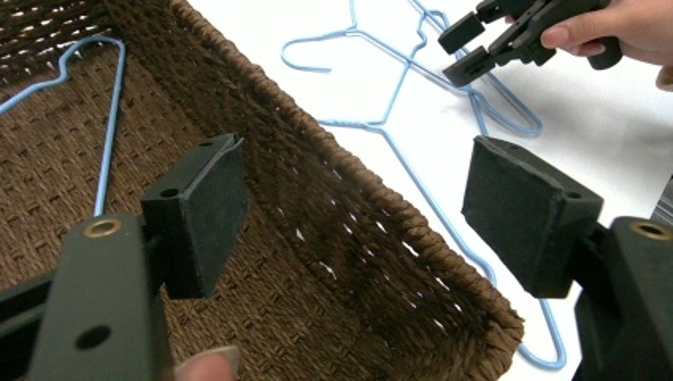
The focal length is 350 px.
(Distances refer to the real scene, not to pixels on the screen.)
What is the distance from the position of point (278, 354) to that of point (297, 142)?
0.415 feet

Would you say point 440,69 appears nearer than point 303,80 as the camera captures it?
No

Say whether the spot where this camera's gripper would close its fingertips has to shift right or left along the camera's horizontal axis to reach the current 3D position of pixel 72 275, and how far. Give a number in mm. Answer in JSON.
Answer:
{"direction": "left", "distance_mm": 51}

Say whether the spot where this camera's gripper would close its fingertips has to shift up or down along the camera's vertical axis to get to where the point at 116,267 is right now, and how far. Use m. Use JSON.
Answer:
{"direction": "down", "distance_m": 0.019}

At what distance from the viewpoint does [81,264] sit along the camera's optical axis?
6.3 centimetres

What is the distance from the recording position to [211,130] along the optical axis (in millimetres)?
261

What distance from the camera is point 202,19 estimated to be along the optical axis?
0.17 m

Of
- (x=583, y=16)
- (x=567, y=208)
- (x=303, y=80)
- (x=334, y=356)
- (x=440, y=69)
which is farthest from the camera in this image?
(x=440, y=69)

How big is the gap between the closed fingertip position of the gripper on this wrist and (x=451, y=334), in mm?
83

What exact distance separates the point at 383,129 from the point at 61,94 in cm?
26.9

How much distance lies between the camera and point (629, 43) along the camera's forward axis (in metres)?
0.27

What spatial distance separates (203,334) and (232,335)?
0.64 inches

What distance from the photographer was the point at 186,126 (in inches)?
10.95

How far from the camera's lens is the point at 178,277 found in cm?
8.1

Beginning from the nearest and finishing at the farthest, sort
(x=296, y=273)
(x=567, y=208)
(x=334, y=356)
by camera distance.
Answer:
(x=567, y=208)
(x=334, y=356)
(x=296, y=273)

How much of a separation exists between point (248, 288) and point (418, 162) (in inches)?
6.78

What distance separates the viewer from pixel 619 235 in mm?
69

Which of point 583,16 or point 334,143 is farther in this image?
point 583,16

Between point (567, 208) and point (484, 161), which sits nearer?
point (567, 208)

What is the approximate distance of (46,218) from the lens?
22.4 cm

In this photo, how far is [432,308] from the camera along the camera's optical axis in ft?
0.47

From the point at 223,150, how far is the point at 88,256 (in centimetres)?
4.4

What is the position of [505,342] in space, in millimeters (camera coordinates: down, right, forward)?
(47, 52, 105)

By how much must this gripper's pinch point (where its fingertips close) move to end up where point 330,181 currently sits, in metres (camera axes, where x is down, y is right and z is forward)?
(0.001, -0.007, 0.043)

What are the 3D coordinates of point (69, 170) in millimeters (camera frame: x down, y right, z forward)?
(-14, -192, 245)

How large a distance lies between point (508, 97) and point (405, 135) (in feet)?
0.45

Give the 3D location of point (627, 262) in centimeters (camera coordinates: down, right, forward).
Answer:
(1.3, 5.3, 6.2)
